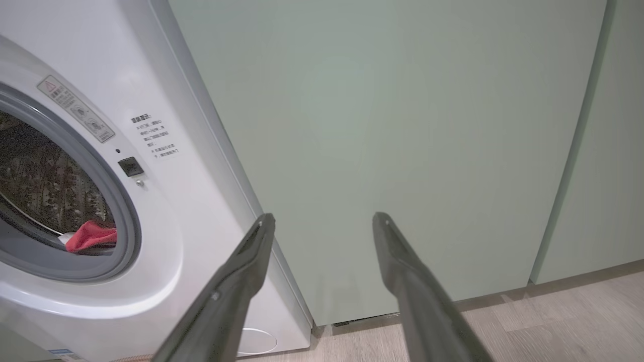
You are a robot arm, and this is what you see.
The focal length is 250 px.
Does the spot at pixel (365, 60) appear deeper in the image than the spot at pixel (340, 265)? Write 1 for yes and 0 for no. 0
The spot at pixel (595, 155) from the spot at pixel (332, 253), distance? Answer in cm. Round it. Leave out the unit. 40
Is the spot at pixel (410, 325) more distant from the camera than 3.3 cm? Write 1 for yes and 0 for no. 1
distance camera the spot at pixel (332, 253)
Answer in cm. Round it. Leave out the unit. 39
Find the real distance, not the image one, between the spot at pixel (340, 265) and the spot at pixel (161, 57). Answer in cm. Round it. Leave out the unit. 36
Could you estimate how far the spot at pixel (595, 155) is from the camera? Answer in cm. Round it. Leave out the unit. 32
The spot at pixel (388, 140) is how far from the camera? Answer in cm. Round it. Leave out the unit. 30
What is the depth value of the spot at pixel (161, 57)? Answer in cm. Round it. Leave out the unit. 24
